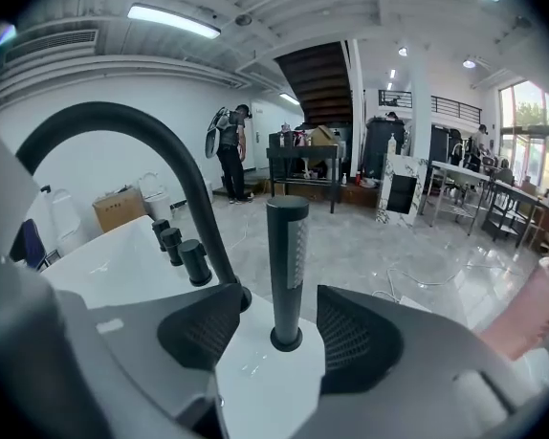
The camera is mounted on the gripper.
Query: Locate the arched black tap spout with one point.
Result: (x=212, y=234)
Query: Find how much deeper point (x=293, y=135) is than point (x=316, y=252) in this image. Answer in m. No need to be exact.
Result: 1.1 m.
